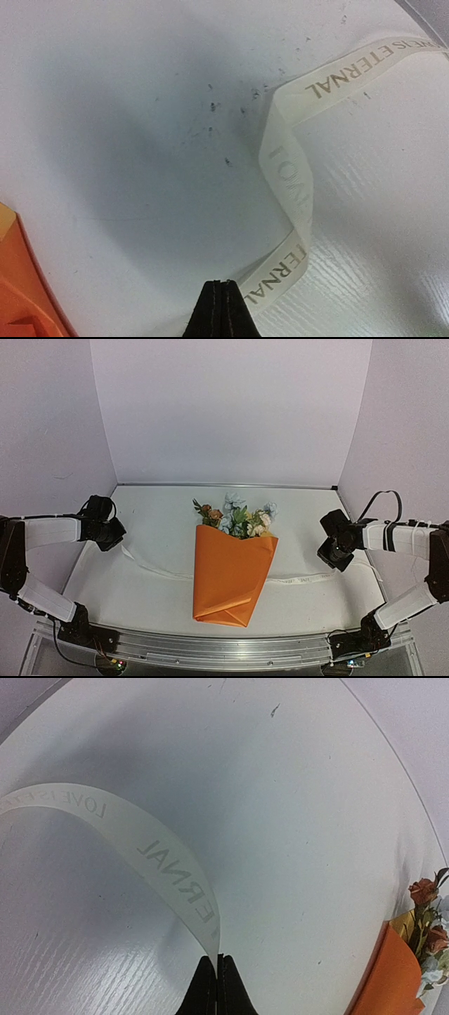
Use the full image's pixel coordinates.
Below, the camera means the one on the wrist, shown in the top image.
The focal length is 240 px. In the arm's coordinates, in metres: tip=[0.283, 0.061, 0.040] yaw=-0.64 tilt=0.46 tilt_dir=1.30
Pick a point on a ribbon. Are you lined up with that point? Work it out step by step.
Ribbon: pixel (287, 175)
Where the gripper would land: (237, 250)
Gap right in the picture: about 0.030 m
Gap up in the picture: about 0.046 m
Picture right, in the arm's axes = (cos(yaw), sin(yaw)) = (cos(-0.64), sin(-0.64)) = (0.802, -0.597)
Picture up, in the arm's axes = (-sin(yaw), cos(yaw)) = (0.597, 0.802)
Move = gap right * picture right + gap up * picture up = 0.030 * (0.802, -0.597) + 0.046 * (0.597, 0.802) = (0.052, 0.019) m
Target = tip + move = (0.283, 0.061) + (0.052, 0.019) = (0.335, 0.080) m
Length of the move = sqrt(0.052^2 + 0.019^2) = 0.055 m
Lined up (within 0.02 m)? 0.055 >= 0.02, so no
